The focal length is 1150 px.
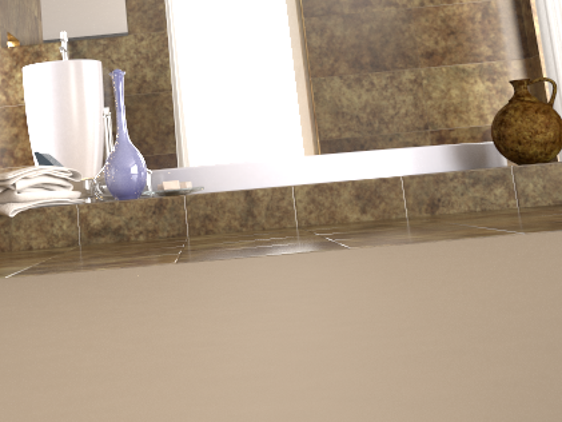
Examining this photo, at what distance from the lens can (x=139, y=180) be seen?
12.1ft

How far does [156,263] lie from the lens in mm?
2354

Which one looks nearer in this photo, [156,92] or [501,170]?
[501,170]

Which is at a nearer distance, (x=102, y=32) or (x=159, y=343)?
(x=159, y=343)

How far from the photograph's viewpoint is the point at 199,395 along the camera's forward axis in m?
0.83

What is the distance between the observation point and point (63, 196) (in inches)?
146

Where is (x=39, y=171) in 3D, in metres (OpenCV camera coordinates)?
(-0.75, -0.11, 3.64)

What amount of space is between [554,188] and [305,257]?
67.3 inches

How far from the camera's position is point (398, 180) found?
12.2ft

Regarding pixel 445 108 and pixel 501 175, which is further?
pixel 445 108

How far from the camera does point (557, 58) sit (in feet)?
20.7

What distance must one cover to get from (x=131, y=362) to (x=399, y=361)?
23 cm

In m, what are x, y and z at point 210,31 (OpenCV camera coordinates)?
(-0.40, -1.03, 6.83)

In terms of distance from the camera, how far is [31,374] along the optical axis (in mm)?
986

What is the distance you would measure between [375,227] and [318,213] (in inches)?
21.3

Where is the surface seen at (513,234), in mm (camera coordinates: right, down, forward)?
(438, 33, 2374)

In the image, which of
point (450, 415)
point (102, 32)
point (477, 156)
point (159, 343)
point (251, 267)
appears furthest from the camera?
point (102, 32)

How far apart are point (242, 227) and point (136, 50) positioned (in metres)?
3.37

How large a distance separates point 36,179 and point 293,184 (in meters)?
0.81

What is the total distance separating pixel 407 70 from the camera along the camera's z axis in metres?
6.93

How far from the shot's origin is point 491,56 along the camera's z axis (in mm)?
6956

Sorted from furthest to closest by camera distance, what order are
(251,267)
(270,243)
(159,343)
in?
(270,243) > (251,267) > (159,343)

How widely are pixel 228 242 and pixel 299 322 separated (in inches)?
71.6
